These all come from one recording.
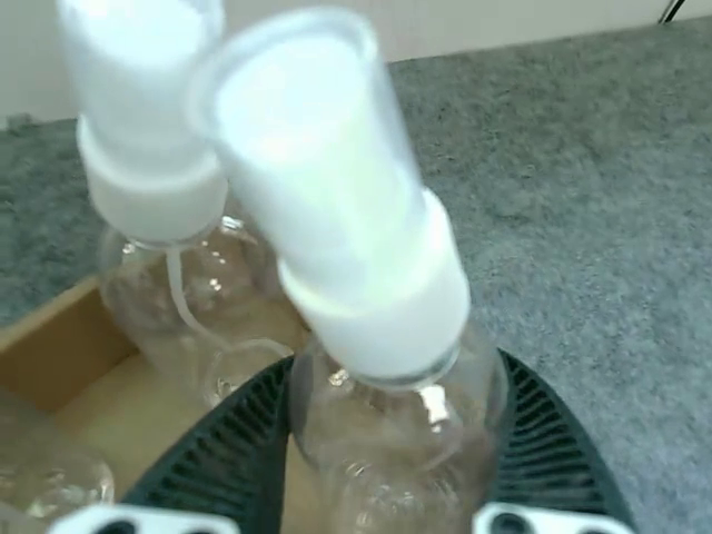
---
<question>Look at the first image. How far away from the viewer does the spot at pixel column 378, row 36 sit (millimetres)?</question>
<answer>Approx. 278 millimeters</answer>
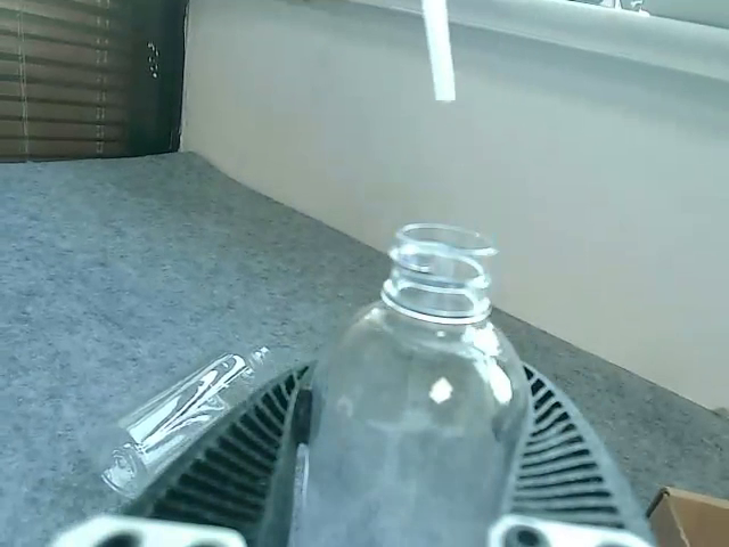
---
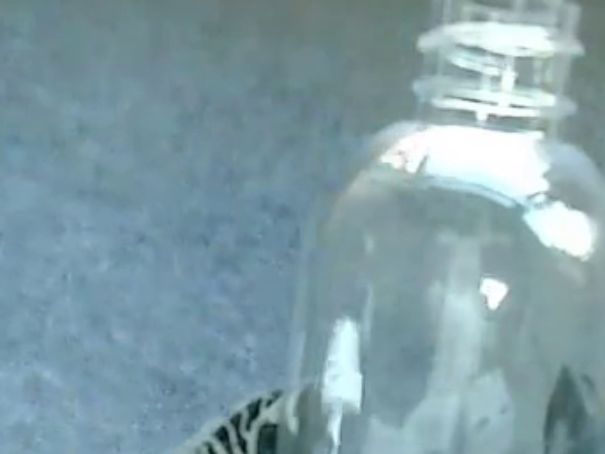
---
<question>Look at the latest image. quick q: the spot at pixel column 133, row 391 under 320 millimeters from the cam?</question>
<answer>No</answer>
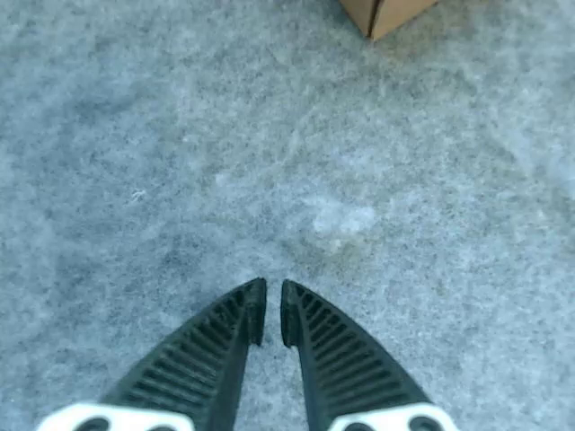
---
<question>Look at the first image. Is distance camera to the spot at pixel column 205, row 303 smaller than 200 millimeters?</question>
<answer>Yes</answer>
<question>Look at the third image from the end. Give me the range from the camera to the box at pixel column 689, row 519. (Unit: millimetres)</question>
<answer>Approx. 264 millimeters</answer>
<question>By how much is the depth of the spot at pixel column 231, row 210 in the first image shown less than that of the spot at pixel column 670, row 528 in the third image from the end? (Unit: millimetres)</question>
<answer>149 millimeters</answer>
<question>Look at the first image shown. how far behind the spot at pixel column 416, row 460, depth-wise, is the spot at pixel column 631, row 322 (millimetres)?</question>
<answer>Approx. 103 millimeters</answer>
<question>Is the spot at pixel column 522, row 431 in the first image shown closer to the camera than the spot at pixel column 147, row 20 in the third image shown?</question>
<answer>Yes</answer>
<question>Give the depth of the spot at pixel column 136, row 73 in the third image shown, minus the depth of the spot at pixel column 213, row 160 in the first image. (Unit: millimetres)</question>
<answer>427 millimeters</answer>
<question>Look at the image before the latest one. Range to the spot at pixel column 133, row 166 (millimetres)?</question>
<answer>Approx. 471 millimeters</answer>
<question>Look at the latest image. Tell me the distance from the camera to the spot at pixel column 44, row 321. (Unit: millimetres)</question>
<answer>Approx. 144 millimeters</answer>
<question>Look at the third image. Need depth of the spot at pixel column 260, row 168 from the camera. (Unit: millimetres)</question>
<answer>Approx. 450 millimeters</answer>
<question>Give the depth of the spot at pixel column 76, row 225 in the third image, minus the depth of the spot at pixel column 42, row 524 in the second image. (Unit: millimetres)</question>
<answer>235 millimeters</answer>
